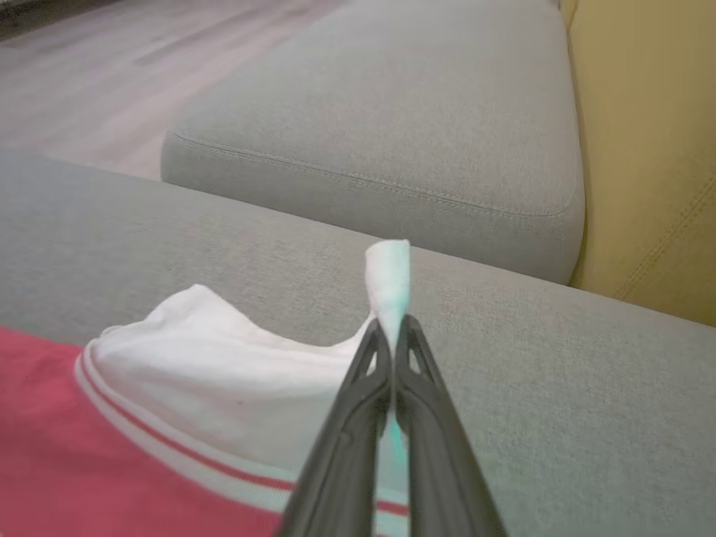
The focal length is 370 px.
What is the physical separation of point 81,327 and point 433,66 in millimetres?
563

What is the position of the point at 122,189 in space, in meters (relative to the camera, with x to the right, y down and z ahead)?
(-0.205, -0.068, 0.342)

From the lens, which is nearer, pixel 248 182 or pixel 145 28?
pixel 248 182

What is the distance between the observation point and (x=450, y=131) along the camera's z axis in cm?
45.5

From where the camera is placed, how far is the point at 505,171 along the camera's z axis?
418 mm

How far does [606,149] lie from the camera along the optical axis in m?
0.453

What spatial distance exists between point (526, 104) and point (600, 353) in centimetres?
43.2

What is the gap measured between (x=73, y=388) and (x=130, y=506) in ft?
0.187

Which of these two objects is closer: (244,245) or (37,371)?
(37,371)

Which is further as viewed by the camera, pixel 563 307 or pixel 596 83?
pixel 596 83

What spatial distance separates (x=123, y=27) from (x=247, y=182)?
6.855 ft

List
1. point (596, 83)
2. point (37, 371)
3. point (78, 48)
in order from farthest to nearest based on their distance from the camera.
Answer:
1. point (78, 48)
2. point (596, 83)
3. point (37, 371)

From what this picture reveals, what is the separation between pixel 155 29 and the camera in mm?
1933

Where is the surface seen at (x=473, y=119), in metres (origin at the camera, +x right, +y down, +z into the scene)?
(0.148, -0.190, 0.474)

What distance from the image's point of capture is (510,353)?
0.701ft

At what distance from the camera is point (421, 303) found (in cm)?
24.3

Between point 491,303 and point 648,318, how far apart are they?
0.124 metres

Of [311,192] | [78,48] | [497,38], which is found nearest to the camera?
[311,192]

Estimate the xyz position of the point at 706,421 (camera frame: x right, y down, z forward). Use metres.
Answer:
(0.199, 0.087, 0.182)

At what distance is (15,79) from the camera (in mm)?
1497

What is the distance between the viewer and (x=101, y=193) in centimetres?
33.7

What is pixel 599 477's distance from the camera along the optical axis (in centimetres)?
16.0

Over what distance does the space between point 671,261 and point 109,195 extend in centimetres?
50.3
